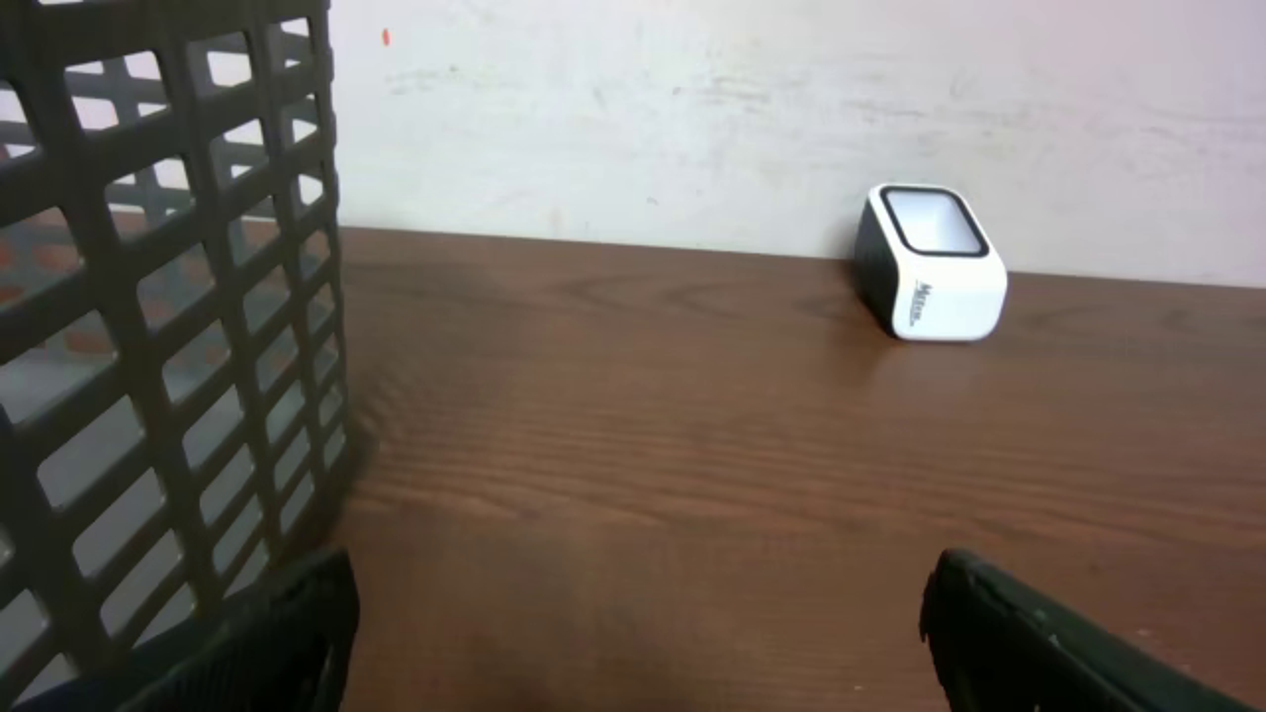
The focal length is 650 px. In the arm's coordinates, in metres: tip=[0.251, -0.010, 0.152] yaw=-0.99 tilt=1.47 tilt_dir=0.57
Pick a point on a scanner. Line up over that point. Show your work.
Scanner: pixel (932, 262)
Going straight down, the gripper lands: below the image
Offset right in the image ≈ 0.226 m
Offset up in the image ≈ 0.373 m
Image right, in the arm's axes = (cos(yaw), sin(yaw)) = (cos(-0.99), sin(-0.99)) = (0.549, -0.836)
Image up, in the arm's axes = (-sin(yaw), cos(yaw)) = (0.836, 0.549)
Move = offset right × image right + offset up × image up = 0.226 × (0.549, -0.836) + 0.373 × (0.836, 0.549) = (0.436, 0.016) m
New position = tip + move = (0.251, -0.010) + (0.436, 0.016) = (0.687, 0.006) m
Length of the move = √(0.436² + 0.016²) = 0.436 m
Already lined up (within 0.02 m)? 0.436 ≥ 0.02, so no
